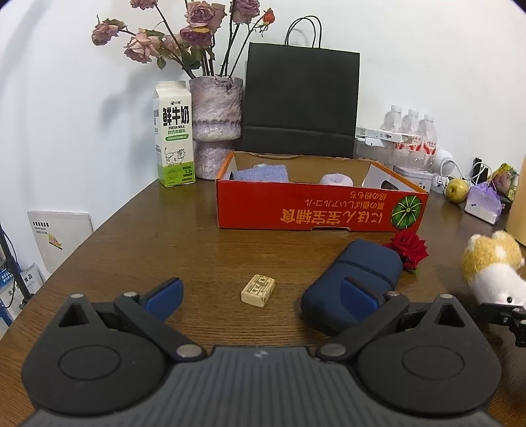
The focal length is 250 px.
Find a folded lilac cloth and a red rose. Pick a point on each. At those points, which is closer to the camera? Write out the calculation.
Folded lilac cloth: pixel (263, 173), depth ~ 42.8 cm
Red rose: pixel (409, 248), depth ~ 25.7 cm
Comparison: 25.7 < 42.8
Closer: red rose
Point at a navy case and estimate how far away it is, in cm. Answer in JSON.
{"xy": [353, 282], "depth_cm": 12.4}
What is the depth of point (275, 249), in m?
0.302
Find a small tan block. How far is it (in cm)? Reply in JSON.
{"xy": [258, 291], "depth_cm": 21.3}
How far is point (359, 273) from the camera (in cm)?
21.1
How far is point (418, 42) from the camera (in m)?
0.478
